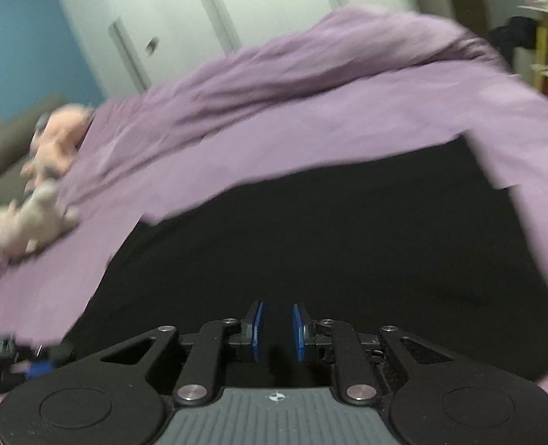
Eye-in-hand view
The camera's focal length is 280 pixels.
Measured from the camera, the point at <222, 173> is 45.2 cm away.
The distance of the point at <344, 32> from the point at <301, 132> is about 39.1 cm.
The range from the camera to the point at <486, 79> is 41.6 cm.
